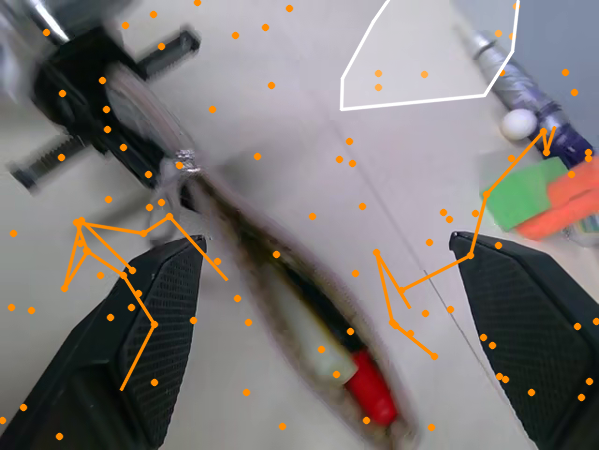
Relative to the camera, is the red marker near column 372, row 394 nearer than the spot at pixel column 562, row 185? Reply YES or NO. YES
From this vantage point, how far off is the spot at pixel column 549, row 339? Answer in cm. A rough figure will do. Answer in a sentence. Seen from the camera, the spot at pixel column 549, row 339 lies at a depth of 6 cm.
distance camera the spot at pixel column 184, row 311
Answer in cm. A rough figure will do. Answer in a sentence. The spot at pixel column 184, row 311 has a depth from the camera of 8 cm.
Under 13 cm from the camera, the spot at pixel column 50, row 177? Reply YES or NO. NO
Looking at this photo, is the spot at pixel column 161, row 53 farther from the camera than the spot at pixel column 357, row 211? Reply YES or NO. NO
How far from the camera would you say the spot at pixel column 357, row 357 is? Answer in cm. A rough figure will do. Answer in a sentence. From the viewpoint of this photo, the spot at pixel column 357, row 357 is 24 cm away.
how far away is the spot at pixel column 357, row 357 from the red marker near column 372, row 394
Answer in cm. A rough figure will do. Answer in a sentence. The distance of the red marker near column 372, row 394 from the spot at pixel column 357, row 357 is about 3 cm.
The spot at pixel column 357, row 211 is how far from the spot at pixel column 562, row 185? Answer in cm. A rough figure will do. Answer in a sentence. Going straight from the spot at pixel column 562, row 185 to the spot at pixel column 357, row 211 covers 24 cm.
